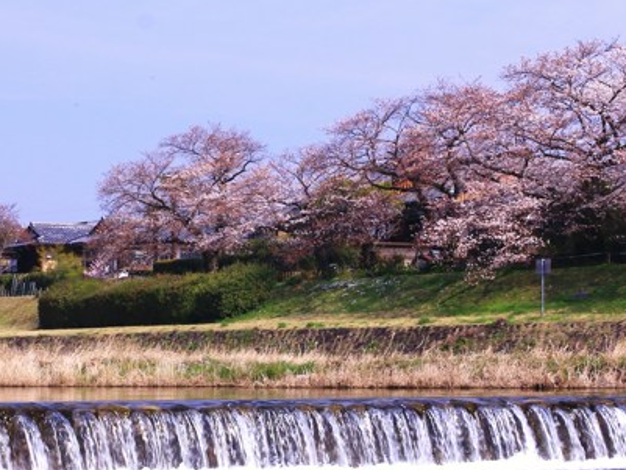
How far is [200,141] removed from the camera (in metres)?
68.6

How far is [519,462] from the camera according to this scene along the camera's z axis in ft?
69.1

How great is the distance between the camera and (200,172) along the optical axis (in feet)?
221

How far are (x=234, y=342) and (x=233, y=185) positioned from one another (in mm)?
22273

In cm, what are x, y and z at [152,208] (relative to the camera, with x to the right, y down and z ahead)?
(-739, -122, 6872)

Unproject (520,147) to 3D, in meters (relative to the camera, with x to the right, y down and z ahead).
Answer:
(7.23, -3.05, 52.22)

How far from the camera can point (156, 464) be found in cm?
2025

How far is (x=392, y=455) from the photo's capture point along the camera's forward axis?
21.0 m

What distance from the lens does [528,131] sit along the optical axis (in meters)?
51.8

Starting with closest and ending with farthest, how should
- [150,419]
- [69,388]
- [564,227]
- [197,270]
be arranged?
[150,419], [69,388], [564,227], [197,270]

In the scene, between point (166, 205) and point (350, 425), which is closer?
point (350, 425)

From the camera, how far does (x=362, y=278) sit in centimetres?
5442

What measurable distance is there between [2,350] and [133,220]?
27.7 meters

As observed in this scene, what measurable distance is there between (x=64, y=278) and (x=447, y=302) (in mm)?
24682

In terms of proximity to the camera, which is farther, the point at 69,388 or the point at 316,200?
the point at 316,200

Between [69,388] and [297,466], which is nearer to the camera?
[297,466]

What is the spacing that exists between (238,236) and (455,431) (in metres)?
40.8

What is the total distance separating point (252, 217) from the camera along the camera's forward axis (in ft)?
202

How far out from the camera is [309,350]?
132ft

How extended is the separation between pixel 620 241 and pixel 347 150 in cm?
1381

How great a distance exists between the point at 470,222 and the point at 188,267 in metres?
18.9

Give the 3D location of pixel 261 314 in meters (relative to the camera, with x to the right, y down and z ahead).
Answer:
(-1.84, 2.83, 53.36)

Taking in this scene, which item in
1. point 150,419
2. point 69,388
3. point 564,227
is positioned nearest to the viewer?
point 150,419
